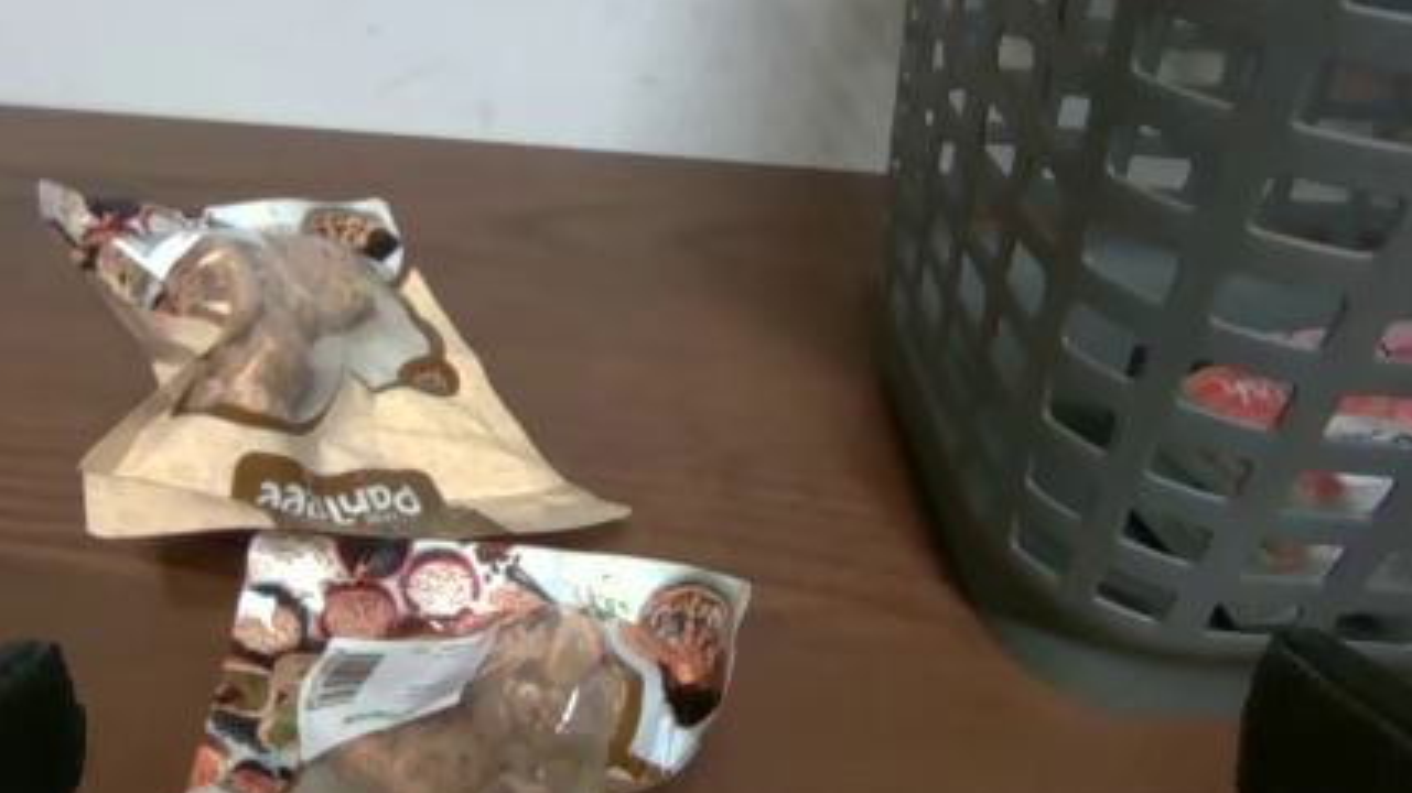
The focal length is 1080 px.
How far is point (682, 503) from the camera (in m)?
0.369
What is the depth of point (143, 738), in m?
0.276
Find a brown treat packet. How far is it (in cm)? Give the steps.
Position in the image: (471, 685)
Edges: (206, 724), (696, 743)
Size in the image = sqrt((696 - 206)^2 + (743 - 724)^2) = 490 px
True size ≈ 12.1 cm
Depth = focal length * true size / size in the image = 1080 * 12.1 / 490 = 26.7 cm
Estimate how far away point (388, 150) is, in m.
0.601
